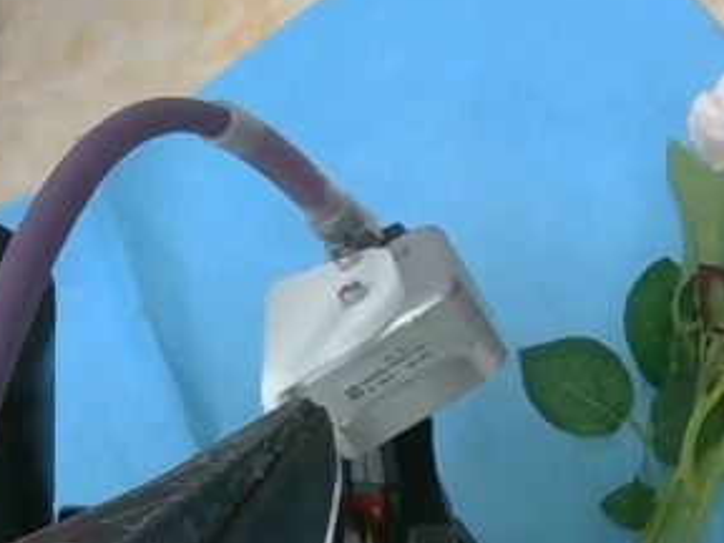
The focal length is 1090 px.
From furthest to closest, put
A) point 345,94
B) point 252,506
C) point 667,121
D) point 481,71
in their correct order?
point 345,94 > point 481,71 > point 667,121 > point 252,506

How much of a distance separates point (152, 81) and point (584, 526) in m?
0.34

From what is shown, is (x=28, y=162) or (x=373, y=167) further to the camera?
(x=28, y=162)

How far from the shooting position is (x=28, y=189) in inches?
23.33

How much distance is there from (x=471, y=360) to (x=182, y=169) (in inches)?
13.23

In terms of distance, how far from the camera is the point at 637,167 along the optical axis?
416 mm

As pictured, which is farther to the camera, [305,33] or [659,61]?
[305,33]

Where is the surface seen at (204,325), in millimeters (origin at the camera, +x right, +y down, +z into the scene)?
(-63, 23, 489)

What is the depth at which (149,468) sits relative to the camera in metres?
0.47

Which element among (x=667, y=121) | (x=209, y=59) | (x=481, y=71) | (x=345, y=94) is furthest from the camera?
(x=209, y=59)

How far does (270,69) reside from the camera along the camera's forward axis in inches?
21.40

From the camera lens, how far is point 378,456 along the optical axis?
25.0 cm

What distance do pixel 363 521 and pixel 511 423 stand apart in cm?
16.5

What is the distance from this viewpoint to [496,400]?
40.3 cm

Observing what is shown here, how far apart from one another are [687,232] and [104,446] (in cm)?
26.2

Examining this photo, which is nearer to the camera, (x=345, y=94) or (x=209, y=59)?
(x=345, y=94)

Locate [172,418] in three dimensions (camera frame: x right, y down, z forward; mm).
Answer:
(-74, 60, 473)

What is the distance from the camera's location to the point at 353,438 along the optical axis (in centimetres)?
23.1

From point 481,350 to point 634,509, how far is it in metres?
0.15

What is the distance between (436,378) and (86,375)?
0.31m

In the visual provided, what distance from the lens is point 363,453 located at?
0.790ft

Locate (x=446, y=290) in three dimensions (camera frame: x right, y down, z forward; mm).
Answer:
(17, 4, 220)

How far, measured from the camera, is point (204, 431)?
46.3cm
